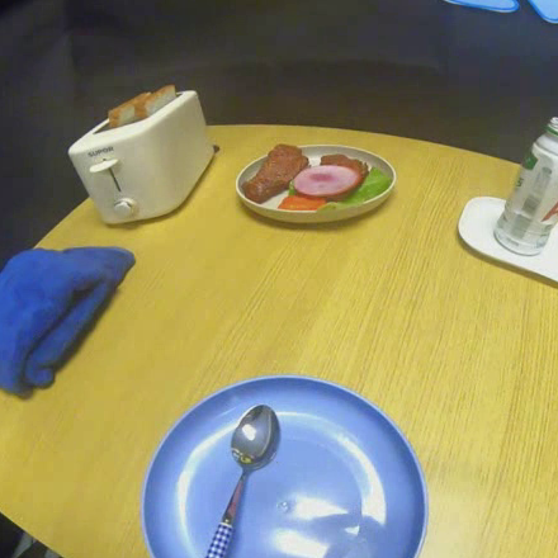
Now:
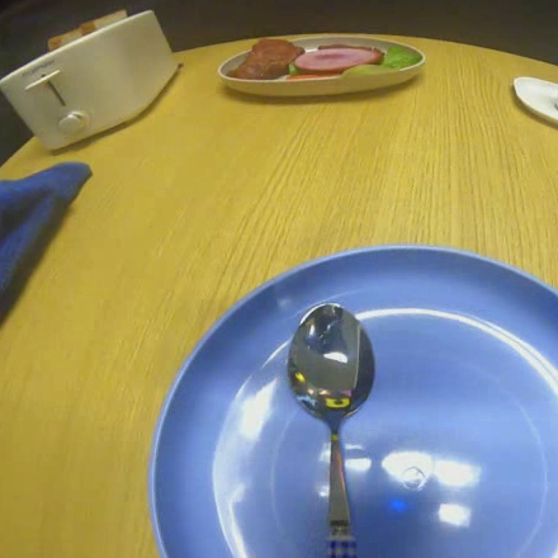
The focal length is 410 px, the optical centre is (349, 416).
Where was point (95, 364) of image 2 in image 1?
[122, 413]
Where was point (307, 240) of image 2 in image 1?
[259, 358]
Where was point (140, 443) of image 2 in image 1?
[140, 464]
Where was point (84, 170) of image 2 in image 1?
[129, 258]
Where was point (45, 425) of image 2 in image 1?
[83, 442]
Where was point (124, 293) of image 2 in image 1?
[146, 371]
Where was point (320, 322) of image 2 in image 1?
[255, 414]
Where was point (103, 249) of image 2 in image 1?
[136, 333]
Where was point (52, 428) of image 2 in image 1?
[88, 445]
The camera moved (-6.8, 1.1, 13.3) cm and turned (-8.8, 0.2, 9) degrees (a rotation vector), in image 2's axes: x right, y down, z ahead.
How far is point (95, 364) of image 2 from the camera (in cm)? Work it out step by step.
In image 1: (122, 413)
Lens distortion: too large to triangulate
Depth by eye ~ 18.5 cm
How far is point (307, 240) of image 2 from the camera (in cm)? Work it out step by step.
In image 1: (259, 358)
Lens distortion: too large to triangulate
Depth by eye ~ 19.6 cm
